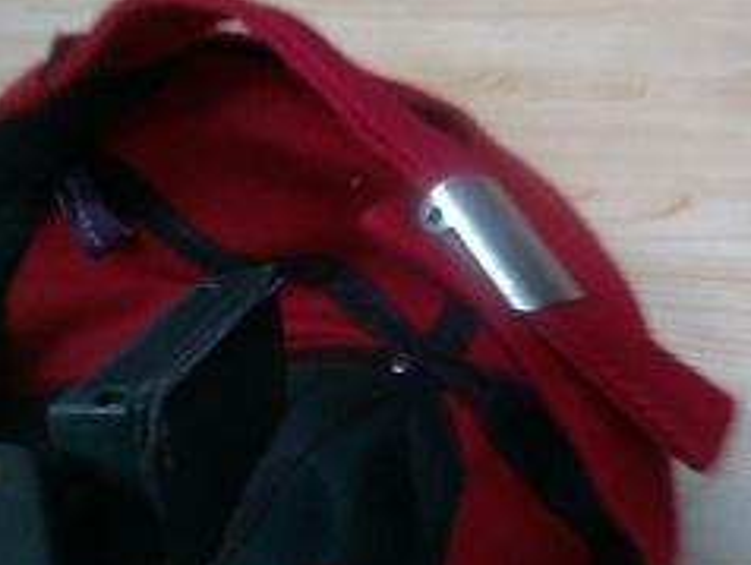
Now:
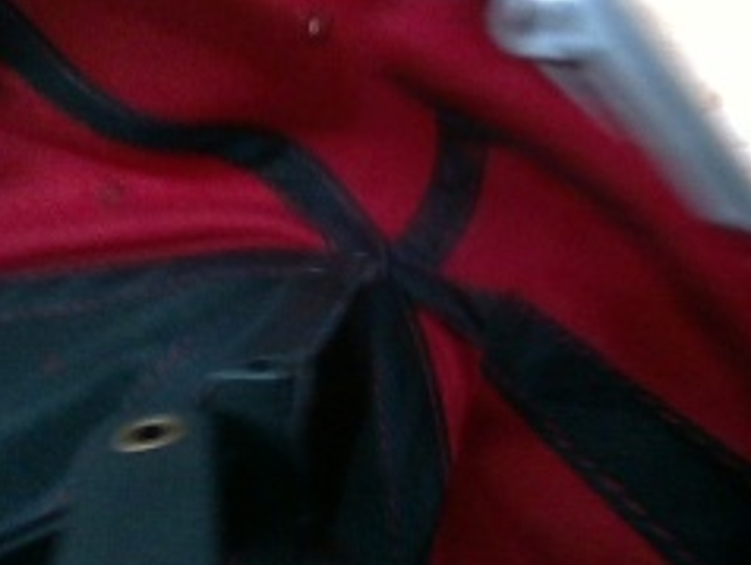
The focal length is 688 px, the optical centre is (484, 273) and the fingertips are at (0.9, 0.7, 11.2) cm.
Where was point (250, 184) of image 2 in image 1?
[316, 299]
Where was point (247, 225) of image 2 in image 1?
[316, 329]
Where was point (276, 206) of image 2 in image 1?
[336, 314]
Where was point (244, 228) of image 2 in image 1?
[314, 332]
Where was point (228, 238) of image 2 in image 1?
[302, 339]
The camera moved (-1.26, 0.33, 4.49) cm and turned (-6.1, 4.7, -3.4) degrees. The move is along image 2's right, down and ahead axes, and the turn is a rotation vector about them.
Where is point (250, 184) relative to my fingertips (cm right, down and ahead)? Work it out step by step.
Match in image 1: (316, 299)
Lens distortion: small
Without the rotation = (316, 299) rotated by (6.1, -4.7, 3.4) degrees = (255, 213)
Disparity in y = 213 - 184 = 29 px
Pixels from centre = 213 - 273 = -60 px
Depth = (focal length × move down - pixels from centre × move ahead) / disparity = (688 × 0.33 - (-60) × 4.49) / 29 = (227.04 - (-269.4)) / 29 = 496.44 / 29 = 17.1 cm
Right of the camera = (x - centre x) × depth / focal length = (250 - 484) × 17.1 / 688 = -5.8 cm
Down from the camera = (y - centre y) × depth / focal length = (184 - 273) × 17.1 / 688 = -2.2 cm
Offset = (right, down, depth) - fingertips = (-5.8, -2.2, 17.1) - (0.9, 0.7, 11.2) = (-6.7, -2.9, 5.9) cm
Between the fingers? no
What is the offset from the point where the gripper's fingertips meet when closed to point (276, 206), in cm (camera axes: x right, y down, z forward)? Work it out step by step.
Match in image 1: (336, 314)
Lens distortion: small
Without the rotation = (336, 314) rotated by (6.1, -4.7, 3.4) degrees = (276, 230)
Disparity in y = 230 - 206 = 24 px
Pixels from centre = 230 - 273 = -43 px
Depth = (focal length × move down - pixels from centre × move ahead) / disparity = (688 × 0.33 - (-43) × 4.49) / 24 = (227.04 - (-193.07)) / 24 = 420.11 / 24 = 17.5 cm
Right of the camera = (x - centre x) × depth / focal length = (276 - 484) × 17.5 / 688 = -5.3 cm
Down from the camera = (y - centre y) × depth / focal length = (206 - 273) × 17.5 / 688 = -1.7 cm
Offset = (right, down, depth) - fingertips = (-5.3, -1.7, 17.5) - (0.9, 0.7, 11.2) = (-6.2, -2.4, 6.3) cm
Between the fingers? no
